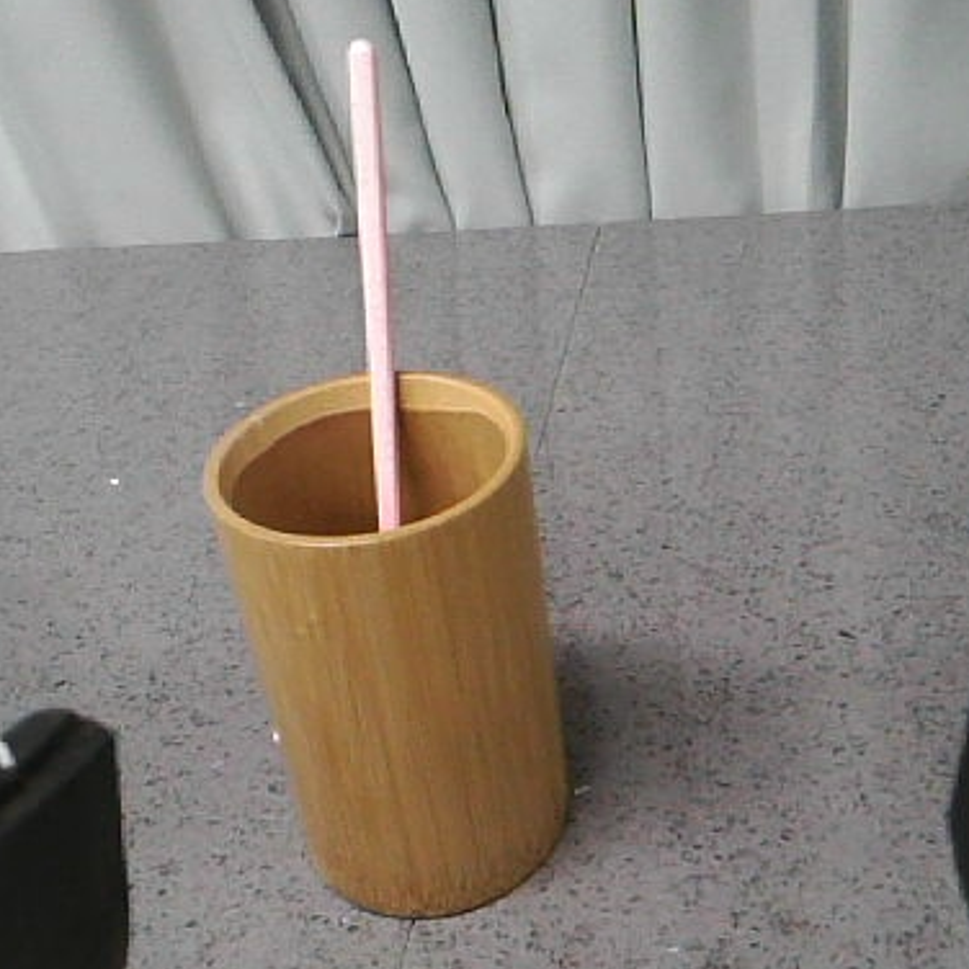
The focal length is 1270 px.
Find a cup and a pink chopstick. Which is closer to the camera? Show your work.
Cup: at (400, 642), depth ≈ 30.2 cm
Pink chopstick: at (362, 60), depth ≈ 33.9 cm
Depths: 30.2 < 33.9
Answer: cup
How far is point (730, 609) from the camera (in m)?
0.449
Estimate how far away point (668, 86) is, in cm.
70.2
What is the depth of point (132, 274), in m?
0.776
